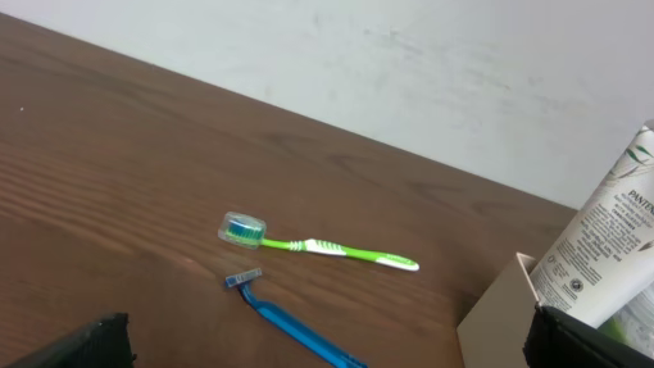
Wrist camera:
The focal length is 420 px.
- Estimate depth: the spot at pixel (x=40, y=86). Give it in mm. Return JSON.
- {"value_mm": 439}
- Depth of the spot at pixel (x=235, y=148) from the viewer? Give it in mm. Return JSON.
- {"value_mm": 473}
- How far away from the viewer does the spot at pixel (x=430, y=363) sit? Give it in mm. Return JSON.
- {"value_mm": 314}
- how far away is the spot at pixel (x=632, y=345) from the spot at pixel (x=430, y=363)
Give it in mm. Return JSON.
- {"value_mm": 130}
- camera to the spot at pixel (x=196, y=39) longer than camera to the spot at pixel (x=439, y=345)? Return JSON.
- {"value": true}
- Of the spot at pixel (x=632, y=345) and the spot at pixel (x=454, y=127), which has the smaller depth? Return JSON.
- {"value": "spot at pixel (x=632, y=345)"}
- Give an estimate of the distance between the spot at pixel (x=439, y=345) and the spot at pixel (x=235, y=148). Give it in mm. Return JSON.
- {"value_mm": 294}
